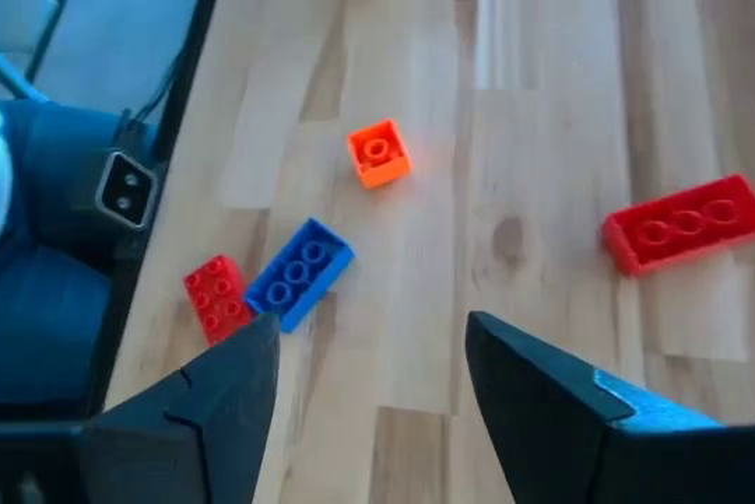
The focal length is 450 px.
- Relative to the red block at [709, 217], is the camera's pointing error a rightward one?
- No
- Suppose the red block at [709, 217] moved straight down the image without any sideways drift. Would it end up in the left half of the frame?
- No
